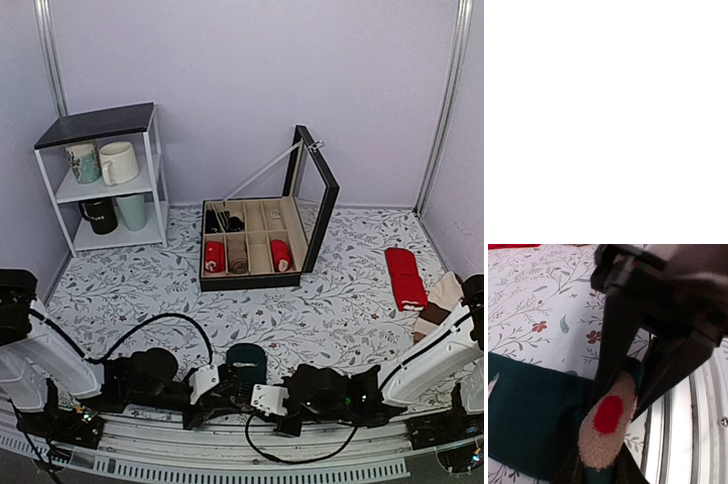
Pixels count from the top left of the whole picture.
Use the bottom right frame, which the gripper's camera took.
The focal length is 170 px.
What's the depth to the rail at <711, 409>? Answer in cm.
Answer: 13.8
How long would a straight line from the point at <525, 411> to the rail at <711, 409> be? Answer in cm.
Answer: 16.4
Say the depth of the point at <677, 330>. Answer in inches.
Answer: 3.6
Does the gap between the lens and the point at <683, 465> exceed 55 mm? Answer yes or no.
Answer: yes
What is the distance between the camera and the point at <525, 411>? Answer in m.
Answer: 0.119
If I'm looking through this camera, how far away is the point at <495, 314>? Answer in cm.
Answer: 18.0
